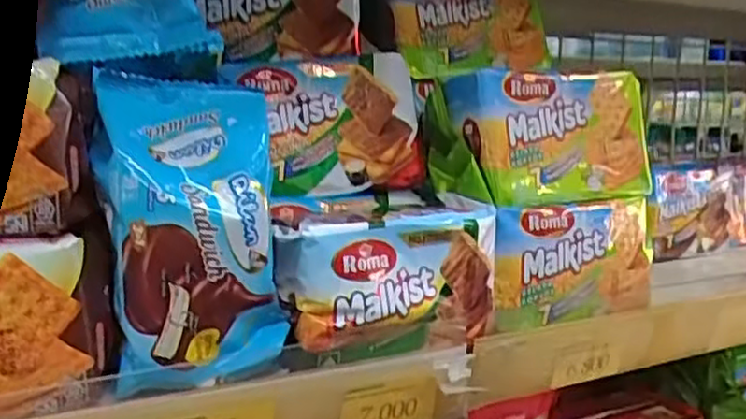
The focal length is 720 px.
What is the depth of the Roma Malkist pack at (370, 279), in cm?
35.1
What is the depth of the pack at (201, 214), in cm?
31.0
